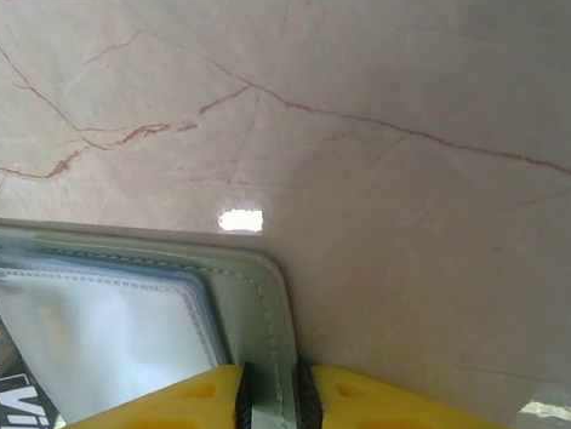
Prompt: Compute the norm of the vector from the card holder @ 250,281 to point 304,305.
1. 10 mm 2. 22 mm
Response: 1

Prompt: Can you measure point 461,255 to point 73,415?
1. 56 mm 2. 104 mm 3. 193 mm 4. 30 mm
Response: 2

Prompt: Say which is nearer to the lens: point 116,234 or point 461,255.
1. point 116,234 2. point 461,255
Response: 2

